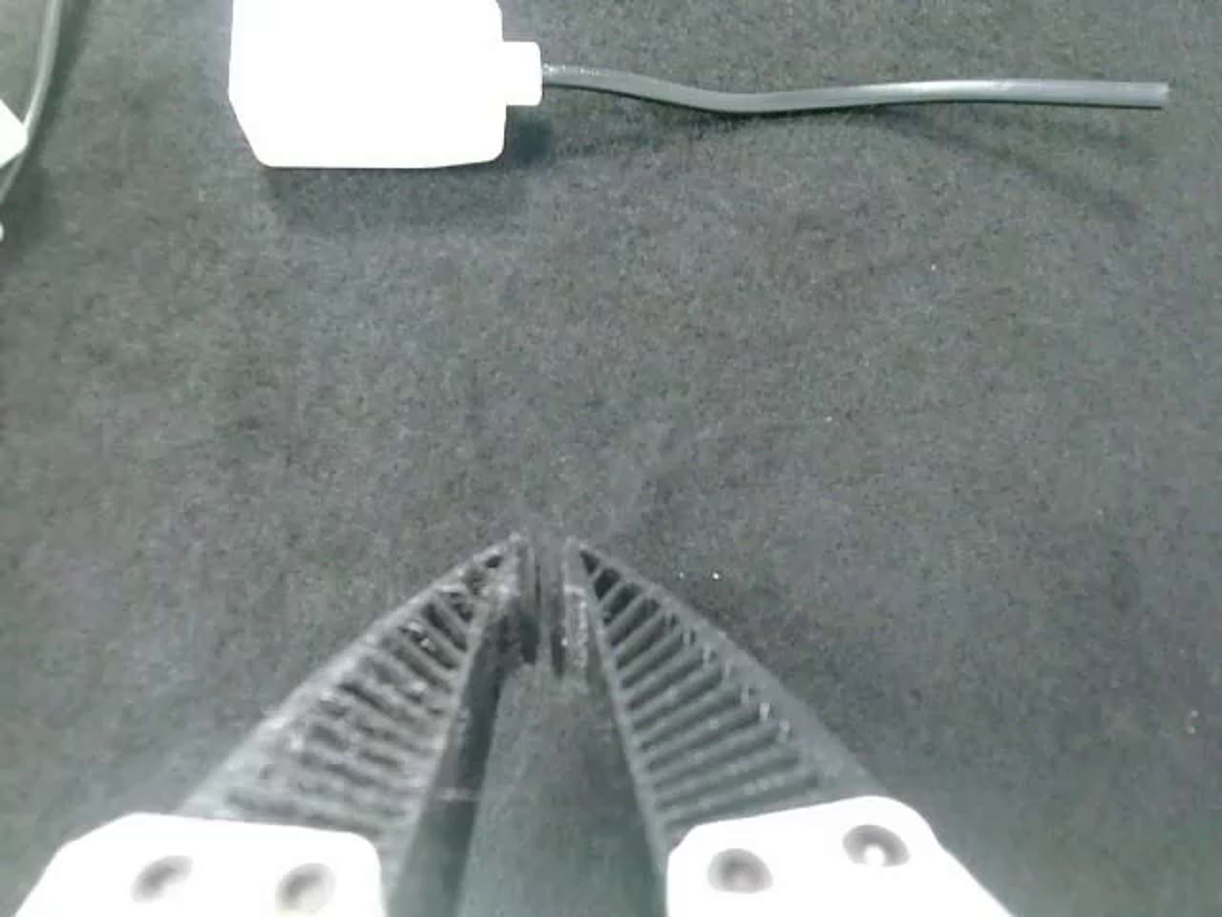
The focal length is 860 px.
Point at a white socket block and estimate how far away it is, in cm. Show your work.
Location: (340, 85)
Edges: (230, 84), (541, 84)
Size in pixels = 541 − 230 = 311 px
True size ≈ 5.5 cm
Depth = focal length × true size / size in pixels = 860 × 5.5 / 311 = 15.2 cm
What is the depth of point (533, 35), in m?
0.186
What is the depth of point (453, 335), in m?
0.166
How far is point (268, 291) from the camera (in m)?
0.165
